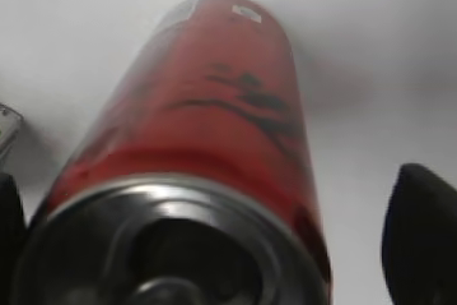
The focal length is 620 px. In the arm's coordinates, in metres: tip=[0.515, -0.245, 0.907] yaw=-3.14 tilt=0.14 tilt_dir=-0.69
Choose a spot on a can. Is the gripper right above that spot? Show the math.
Can: at (175, 276)
Where the gripper would land: (206, 221)
Offset right in the image ≈ -0.003 m
Offset up in the image ≈ 0.003 m
Image right, in the arm's axes = (cos(yaw), sin(yaw)) = (cos(-3.14), sin(-3.14)) = (-1.000, -0.002)
Image up, in the arm's axes = (-sin(yaw), cos(yaw)) = (0.002, -1.000)
Move = offset right × image right + offset up × image up = -0.003 × (-1.000, -0.002) + 0.003 × (0.002, -1.000) = (0.003, -0.003) m
Target = tip + move = (0.515, -0.245) + (0.003, -0.003) = (0.518, -0.248) m
Length of the move = √(0.003² + (-0.003)²) = 0.004 m
Lined up (within 0.02 m)? 0.004 < 0.02, so yes
